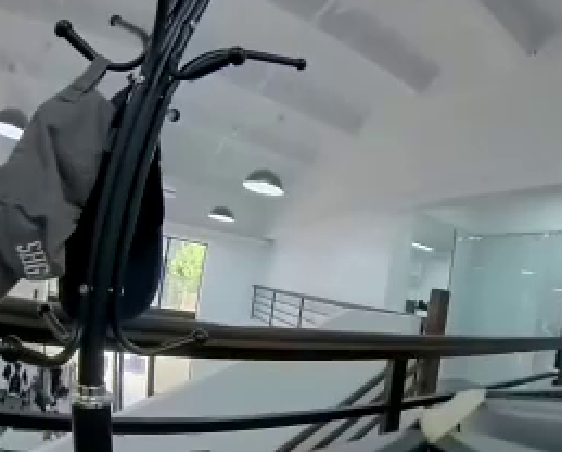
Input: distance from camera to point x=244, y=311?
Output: Maybe 6.98 metres.
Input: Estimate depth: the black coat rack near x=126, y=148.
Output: It's roughly 0.41 metres from the lens.
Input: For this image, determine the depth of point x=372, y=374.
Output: Maybe 2.58 metres.
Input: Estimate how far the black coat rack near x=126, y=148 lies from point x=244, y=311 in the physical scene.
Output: Around 6.85 metres, point to point.
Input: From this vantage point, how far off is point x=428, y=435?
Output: It's about 0.09 metres away.
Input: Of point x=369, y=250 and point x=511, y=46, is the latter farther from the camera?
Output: no
